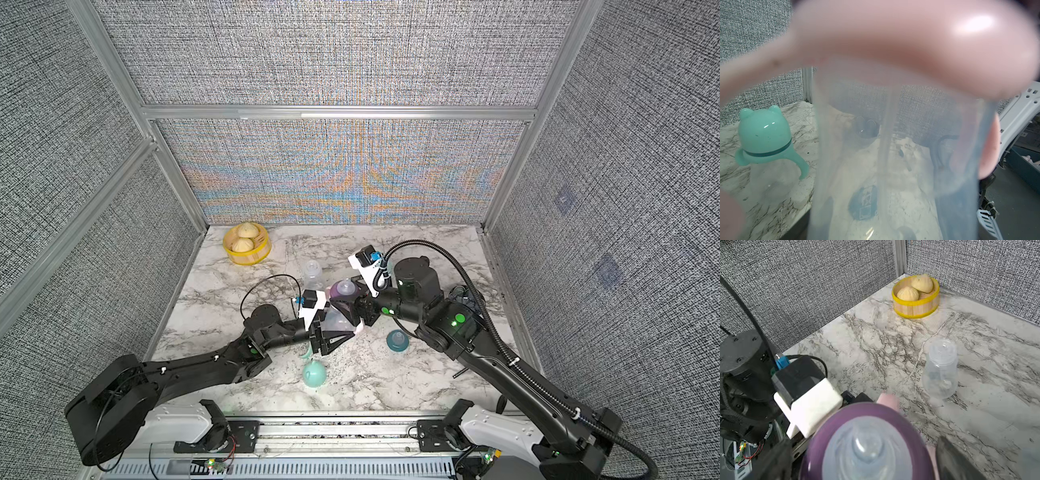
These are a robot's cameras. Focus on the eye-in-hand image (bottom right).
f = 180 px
If you want to line up with the purple nipple collar @ x=817, y=441, is it a left or a right move?
left
In the gripper frame, what's the up/down move from the current aim to the purple nipple collar @ x=817, y=441? Use centimetres. Just the number. Count down as positive.
-0.8
Relative to where the hand is now, is the bare bottle @ x=941, y=369 left or right?
right
